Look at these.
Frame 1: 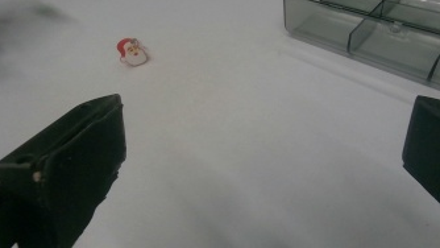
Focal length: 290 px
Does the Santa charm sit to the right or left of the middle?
Left
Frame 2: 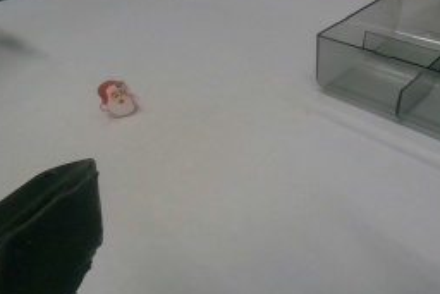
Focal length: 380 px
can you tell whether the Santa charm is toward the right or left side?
Left
